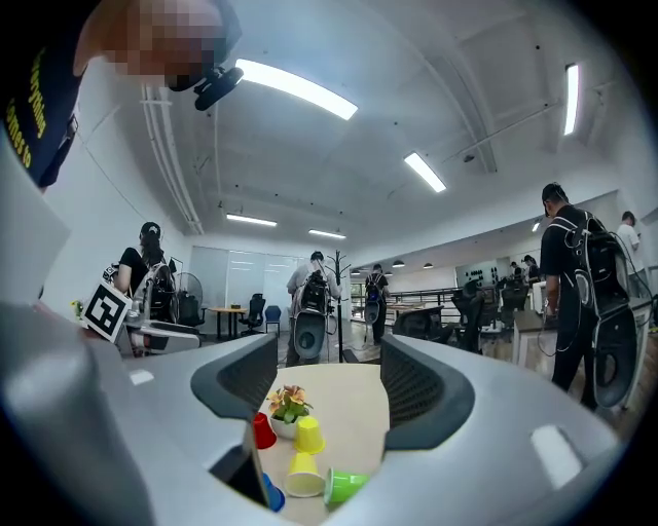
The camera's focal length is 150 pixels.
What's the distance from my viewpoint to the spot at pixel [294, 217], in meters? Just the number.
4.736

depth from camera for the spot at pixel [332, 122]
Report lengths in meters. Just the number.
2.009

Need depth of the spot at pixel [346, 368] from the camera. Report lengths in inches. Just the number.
27.4

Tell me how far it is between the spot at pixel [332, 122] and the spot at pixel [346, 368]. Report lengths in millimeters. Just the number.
3051

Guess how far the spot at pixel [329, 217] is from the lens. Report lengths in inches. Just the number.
199.8

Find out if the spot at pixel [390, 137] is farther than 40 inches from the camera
Yep

